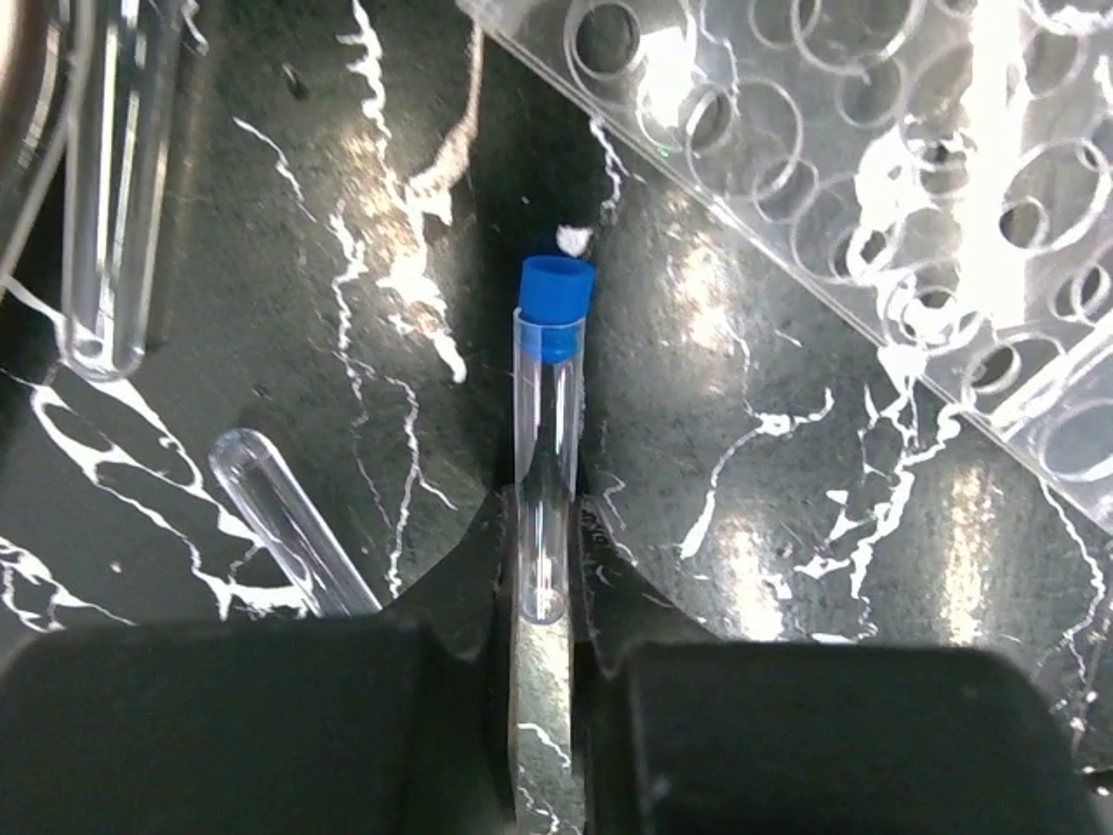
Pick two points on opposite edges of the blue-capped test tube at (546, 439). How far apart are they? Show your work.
Actual span ~ 1.3 cm
Opposite edges: (515, 437), (578, 442)
Apparent span = sqrt((578 - 515)**2 + (442 - 437)**2) = 63 px
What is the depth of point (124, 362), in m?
0.132
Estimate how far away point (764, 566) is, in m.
0.162
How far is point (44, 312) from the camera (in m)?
0.127
